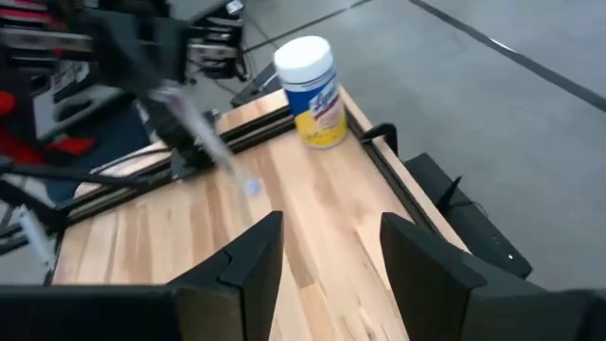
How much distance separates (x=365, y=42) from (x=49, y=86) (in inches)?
84.93

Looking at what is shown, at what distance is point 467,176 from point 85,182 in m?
1.547

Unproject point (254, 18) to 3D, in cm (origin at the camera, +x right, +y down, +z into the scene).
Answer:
(-53.5, -168.4, 336.3)

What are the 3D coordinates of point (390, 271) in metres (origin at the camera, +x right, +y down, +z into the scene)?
(0.027, 0.031, 0.095)

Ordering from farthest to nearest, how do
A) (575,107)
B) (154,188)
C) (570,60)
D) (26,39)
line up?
(570,60)
(575,107)
(154,188)
(26,39)

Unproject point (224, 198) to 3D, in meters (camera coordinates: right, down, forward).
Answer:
(-0.171, 0.057, 0.673)

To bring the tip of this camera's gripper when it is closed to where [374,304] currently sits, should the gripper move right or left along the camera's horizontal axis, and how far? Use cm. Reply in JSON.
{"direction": "right", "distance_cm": 9.7}

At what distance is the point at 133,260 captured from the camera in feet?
2.069

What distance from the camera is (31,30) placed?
221 millimetres

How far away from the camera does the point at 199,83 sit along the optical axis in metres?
2.668

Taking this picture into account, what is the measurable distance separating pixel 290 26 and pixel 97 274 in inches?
115.53

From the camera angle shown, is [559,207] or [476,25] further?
[476,25]

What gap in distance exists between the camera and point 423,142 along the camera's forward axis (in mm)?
1732

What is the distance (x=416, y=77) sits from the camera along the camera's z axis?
2.098m

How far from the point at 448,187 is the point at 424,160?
0.124 meters

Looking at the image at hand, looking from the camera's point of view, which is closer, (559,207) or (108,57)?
(108,57)

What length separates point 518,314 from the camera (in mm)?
46

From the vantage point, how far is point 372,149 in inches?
24.99

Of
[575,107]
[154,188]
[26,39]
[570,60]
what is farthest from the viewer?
[570,60]

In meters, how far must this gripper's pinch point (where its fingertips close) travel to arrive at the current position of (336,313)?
0.410

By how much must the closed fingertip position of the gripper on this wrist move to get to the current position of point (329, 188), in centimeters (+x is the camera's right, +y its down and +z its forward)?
(4.1, 1.5, 50.7)

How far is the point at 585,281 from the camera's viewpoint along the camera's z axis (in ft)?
3.683

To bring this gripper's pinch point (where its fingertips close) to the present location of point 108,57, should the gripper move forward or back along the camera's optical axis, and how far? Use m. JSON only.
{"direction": "forward", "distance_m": 0.128}

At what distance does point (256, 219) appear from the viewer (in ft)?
2.022

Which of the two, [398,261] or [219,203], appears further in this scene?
[219,203]

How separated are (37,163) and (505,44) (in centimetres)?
283.7

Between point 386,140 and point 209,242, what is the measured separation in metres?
0.417
